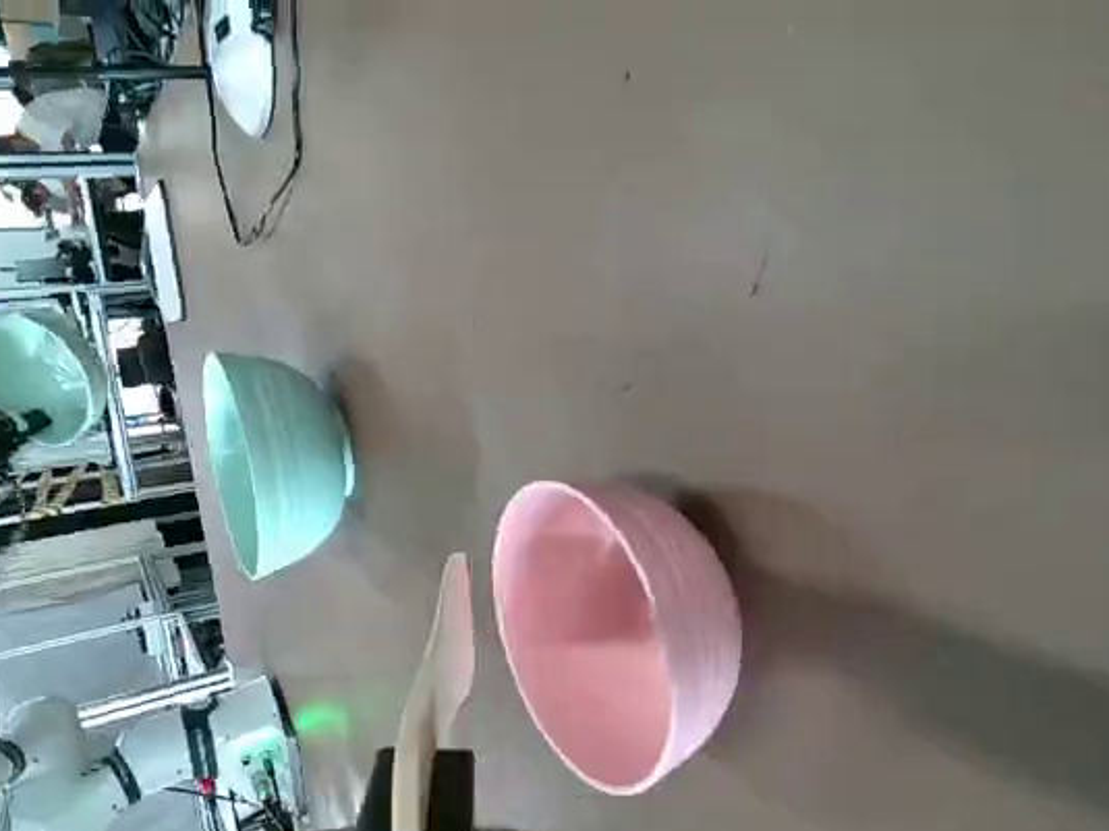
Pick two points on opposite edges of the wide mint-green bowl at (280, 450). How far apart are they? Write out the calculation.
True size ≈ 16.7 cm
Edges: (258, 357), (305, 557)
Apparent size = √((305 − 258)² + (557 − 357)²) = 205 px
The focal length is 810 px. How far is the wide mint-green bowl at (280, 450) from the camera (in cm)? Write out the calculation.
Depth = focal length × true size / apparent size = 810 × 16.7 / 205 = 66.0 cm
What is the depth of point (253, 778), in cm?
122.6
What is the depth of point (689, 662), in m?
0.254
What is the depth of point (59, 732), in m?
1.123
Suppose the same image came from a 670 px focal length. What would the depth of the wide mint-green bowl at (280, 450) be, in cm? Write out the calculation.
Depth = focal length × true size / apparent size = 670 × 16.7 / 205 = 54.6 cm
